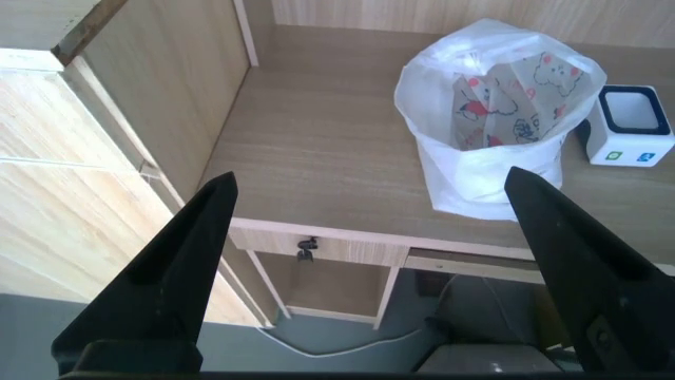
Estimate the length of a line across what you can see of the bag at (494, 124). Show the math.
True span ≈ 25.1 cm
Opposite edges: (399, 83), (560, 152)
Span in the image = sqrt((560 - 399)^2 + (152 - 83)^2) = 175 px
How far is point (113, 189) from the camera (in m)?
0.430
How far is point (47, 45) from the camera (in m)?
0.266
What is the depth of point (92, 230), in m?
0.545
